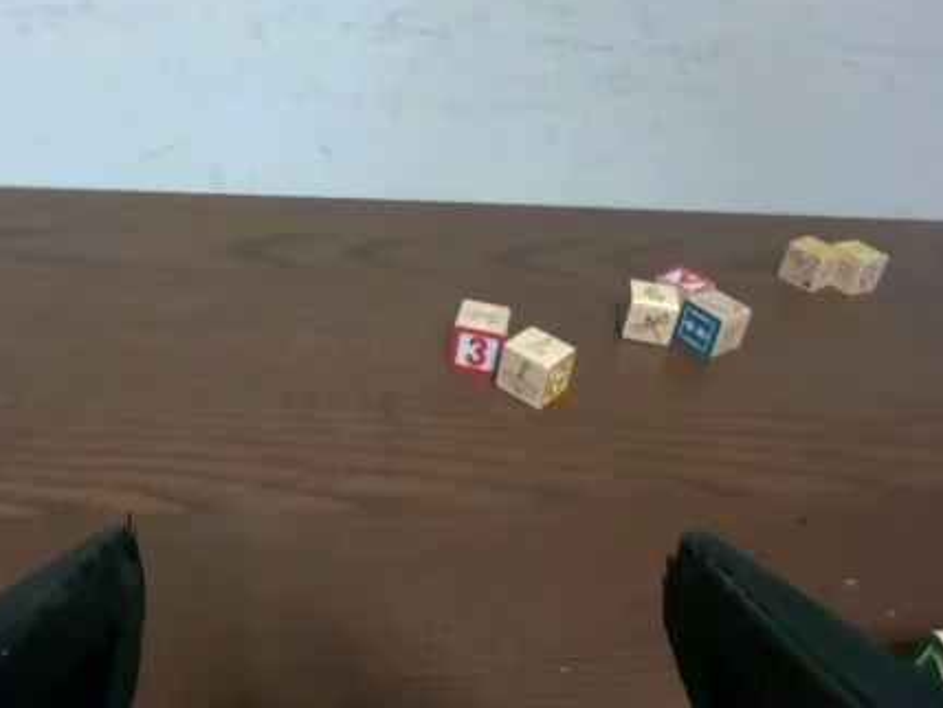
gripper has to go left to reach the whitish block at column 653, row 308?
No
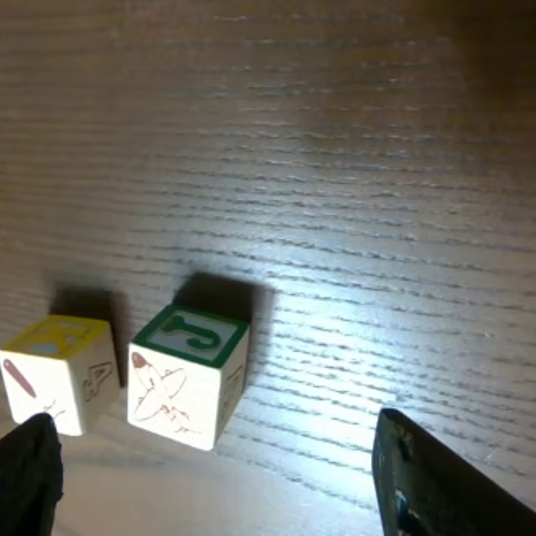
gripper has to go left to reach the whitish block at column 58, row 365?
Yes
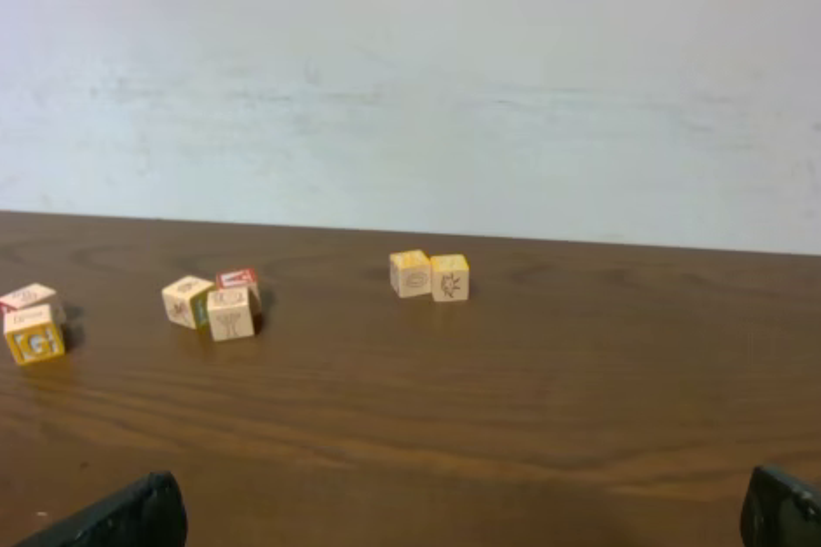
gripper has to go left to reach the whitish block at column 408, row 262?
Yes
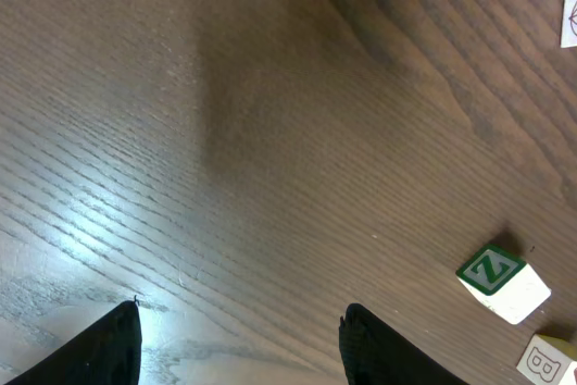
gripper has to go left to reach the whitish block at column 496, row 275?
No
